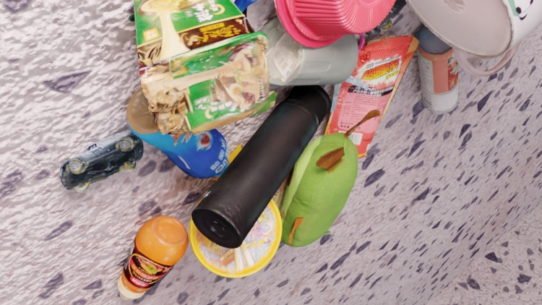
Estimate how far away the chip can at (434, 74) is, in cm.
114.7
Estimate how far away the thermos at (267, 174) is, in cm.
84.3
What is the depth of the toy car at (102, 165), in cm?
70.4
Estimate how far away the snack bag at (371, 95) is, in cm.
102.7
